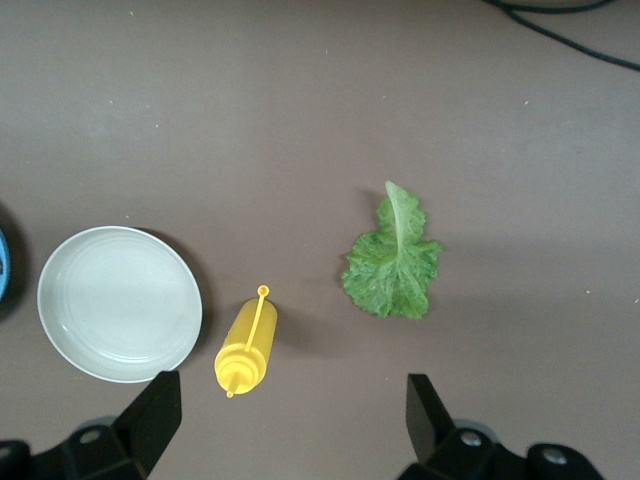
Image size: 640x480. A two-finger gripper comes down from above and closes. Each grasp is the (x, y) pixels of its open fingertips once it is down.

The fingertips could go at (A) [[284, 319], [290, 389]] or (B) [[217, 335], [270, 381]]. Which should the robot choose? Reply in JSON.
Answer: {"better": "B", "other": "misses"}

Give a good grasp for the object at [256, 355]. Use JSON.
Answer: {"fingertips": [[211, 369], [273, 346]]}

